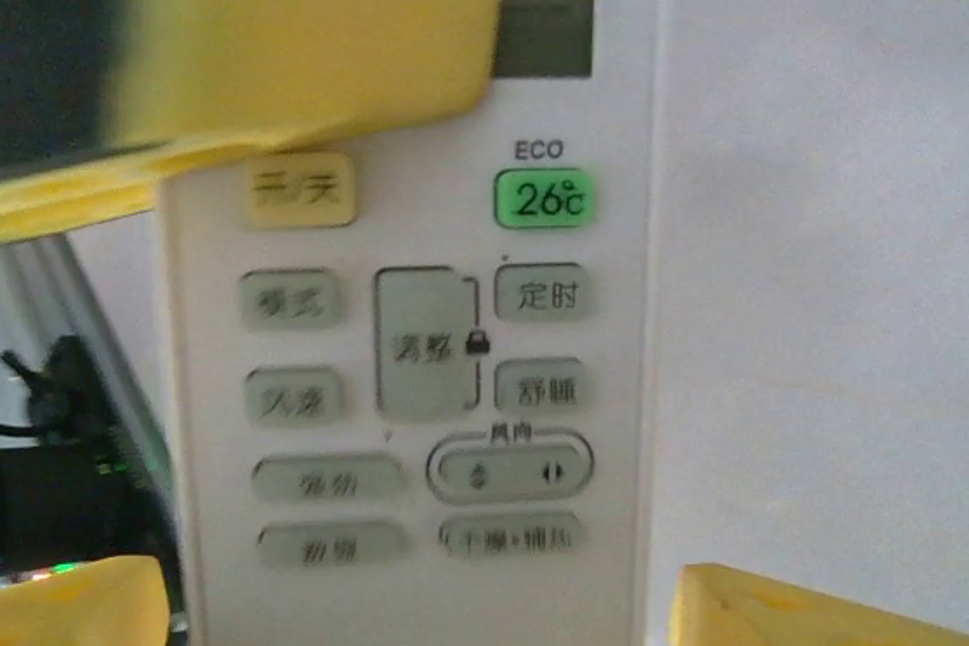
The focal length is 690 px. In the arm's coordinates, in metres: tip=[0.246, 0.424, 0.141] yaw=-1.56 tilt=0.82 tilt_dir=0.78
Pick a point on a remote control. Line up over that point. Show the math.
Remote control: at (414, 629)
Going straight down, the gripper lands at: (419, 593)
Gap right in the image: about 0.011 m
Gap up in the image: about 0.001 m
Image right, in the arm's axes = (cos(yaw), sin(yaw)) = (cos(-1.56), sin(-1.56)) = (0.011, -1.000)
Image up, in the arm's axes = (-sin(yaw), cos(yaw)) = (1.000, 0.011)
Move = gap right * image right + gap up * image up = 0.011 * (0.011, -1.000) + 0.001 * (1.000, 0.011) = (0.001, -0.011) m
Goal = tip + move = (0.246, 0.424) + (0.001, -0.011) = (0.247, 0.413) m
Length of the move = sqrt(0.001^2 + (-0.011)^2) = 0.011 m
Already lined up (within 0.02 m)? 0.011 < 0.02, so yes
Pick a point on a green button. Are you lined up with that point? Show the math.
Green button: at (544, 197)
Going straight down, the gripper lands at: (419, 593)
Gap right in the image: about 0.028 m
Gap up in the image: about 0.047 m
Image right, in the arm's axes = (cos(yaw), sin(yaw)) = (cos(-1.56), sin(-1.56)) = (0.011, -1.000)
Image up, in the arm's axes = (-sin(yaw), cos(yaw)) = (1.000, 0.011)
Move = gap right * image right + gap up * image up = 0.028 * (0.011, -1.000) + 0.047 * (1.000, 0.011) = (0.047, -0.027) m
Goal = tip + move = (0.246, 0.424) + (0.047, -0.027) = (0.293, 0.397) m
Length of the move = sqrt(0.047^2 + (-0.027)^2) = 0.054 m
Lined up (within 0.02 m)? 0.054 >= 0.02, so no
